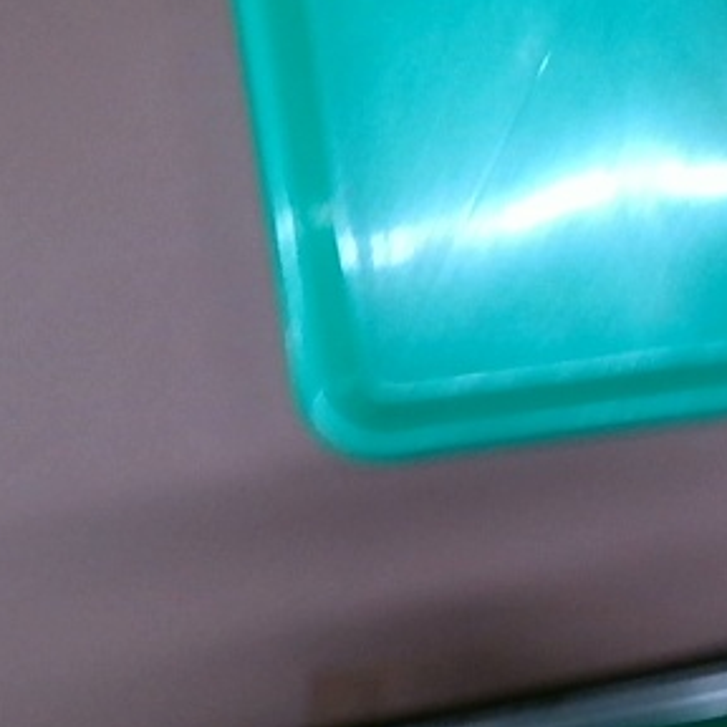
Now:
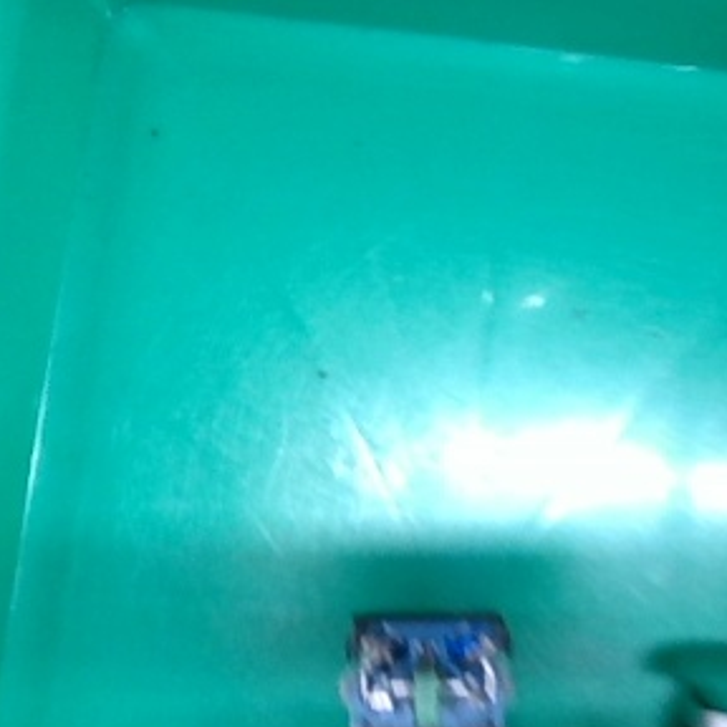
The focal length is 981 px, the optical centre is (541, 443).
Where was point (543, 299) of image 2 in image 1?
out of view
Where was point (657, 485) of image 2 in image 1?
out of view
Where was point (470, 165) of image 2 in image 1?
out of view
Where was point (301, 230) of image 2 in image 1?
out of view
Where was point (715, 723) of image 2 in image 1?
out of view
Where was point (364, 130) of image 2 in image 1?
out of view
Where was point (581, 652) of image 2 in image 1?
out of view
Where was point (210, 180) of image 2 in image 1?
out of view
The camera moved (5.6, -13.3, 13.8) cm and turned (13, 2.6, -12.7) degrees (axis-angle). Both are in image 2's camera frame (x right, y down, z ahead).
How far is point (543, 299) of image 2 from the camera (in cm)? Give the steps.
In image 1: out of view, so can't triangulate
Depth ≈ 24.7 cm
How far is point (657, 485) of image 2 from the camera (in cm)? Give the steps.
In image 1: out of view, so can't triangulate
Depth ≈ 24.4 cm
